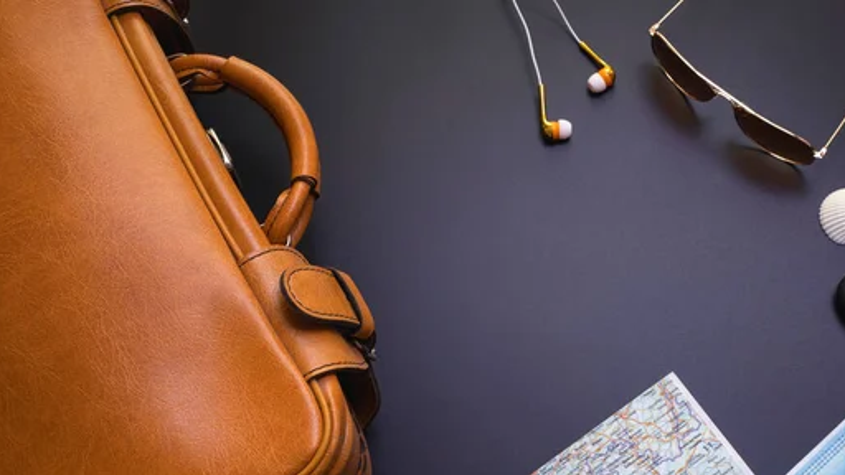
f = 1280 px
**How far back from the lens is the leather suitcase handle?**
About 73.8 centimetres.

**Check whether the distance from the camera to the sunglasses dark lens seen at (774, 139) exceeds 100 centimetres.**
Nope.

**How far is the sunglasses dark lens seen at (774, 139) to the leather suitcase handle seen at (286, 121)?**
About 30.9 centimetres.

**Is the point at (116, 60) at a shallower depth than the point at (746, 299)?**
Yep.

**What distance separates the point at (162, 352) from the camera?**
About 64.9 centimetres.

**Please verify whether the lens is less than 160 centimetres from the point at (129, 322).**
Yep.

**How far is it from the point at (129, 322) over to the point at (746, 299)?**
About 38.7 centimetres.

